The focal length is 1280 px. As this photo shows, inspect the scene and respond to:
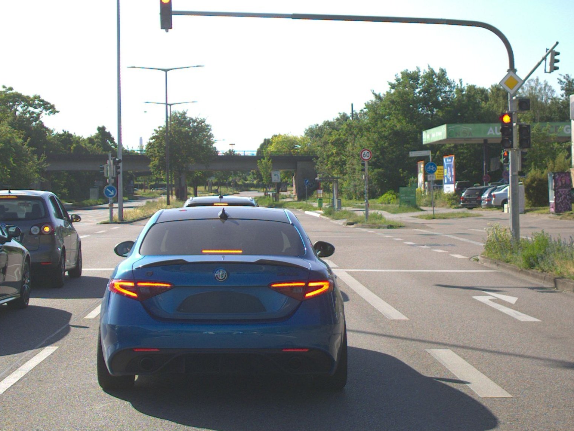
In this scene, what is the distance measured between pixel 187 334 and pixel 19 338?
505cm

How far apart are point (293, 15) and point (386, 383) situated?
1961 centimetres

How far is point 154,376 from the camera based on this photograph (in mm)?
9085

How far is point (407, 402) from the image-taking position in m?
9.52

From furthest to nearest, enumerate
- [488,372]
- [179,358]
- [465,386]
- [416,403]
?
[488,372] > [465,386] > [416,403] > [179,358]

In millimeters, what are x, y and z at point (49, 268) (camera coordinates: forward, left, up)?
(20067, 3736, -831)

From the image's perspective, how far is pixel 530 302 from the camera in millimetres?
18653

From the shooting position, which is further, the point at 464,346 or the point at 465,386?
the point at 464,346

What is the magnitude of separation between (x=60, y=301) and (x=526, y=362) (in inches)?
316

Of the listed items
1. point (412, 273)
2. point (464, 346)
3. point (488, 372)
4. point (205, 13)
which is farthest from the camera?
point (205, 13)

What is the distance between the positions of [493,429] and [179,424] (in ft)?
6.84

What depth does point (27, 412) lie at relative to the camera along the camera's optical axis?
8904 mm

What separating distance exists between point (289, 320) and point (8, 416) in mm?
2055

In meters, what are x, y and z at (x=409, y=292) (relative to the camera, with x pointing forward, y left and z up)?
(20.20, -1.93, -1.20)

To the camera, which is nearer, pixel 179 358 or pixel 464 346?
pixel 179 358

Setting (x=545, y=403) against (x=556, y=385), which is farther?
(x=556, y=385)

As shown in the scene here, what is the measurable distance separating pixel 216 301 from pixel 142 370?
73 centimetres

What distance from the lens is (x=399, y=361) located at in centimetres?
1177

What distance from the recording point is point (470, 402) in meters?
9.49

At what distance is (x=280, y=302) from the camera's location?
904 centimetres

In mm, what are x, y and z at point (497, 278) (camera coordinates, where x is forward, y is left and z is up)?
(23784, -3889, -1150)

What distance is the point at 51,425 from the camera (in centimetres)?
841

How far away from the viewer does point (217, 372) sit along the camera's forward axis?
29.6 feet
